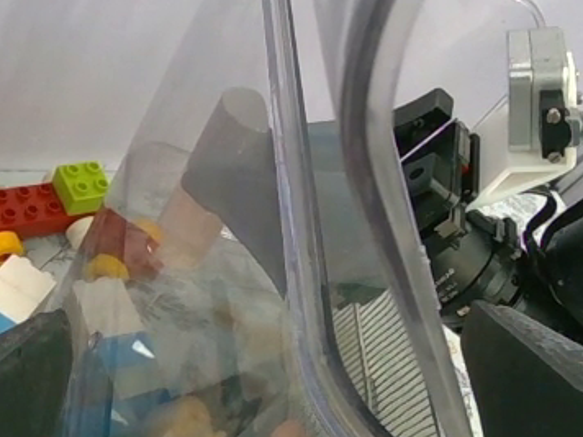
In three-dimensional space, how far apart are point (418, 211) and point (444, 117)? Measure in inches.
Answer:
2.3 inches
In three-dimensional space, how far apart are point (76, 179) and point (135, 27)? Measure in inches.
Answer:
4.5 inches
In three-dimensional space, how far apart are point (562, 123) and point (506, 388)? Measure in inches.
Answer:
7.2 inches
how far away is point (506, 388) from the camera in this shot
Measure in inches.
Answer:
4.9 inches
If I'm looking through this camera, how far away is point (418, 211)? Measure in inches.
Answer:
11.7 inches
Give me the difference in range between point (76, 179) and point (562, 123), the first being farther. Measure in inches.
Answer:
8.6 inches
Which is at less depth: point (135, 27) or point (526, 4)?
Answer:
point (526, 4)
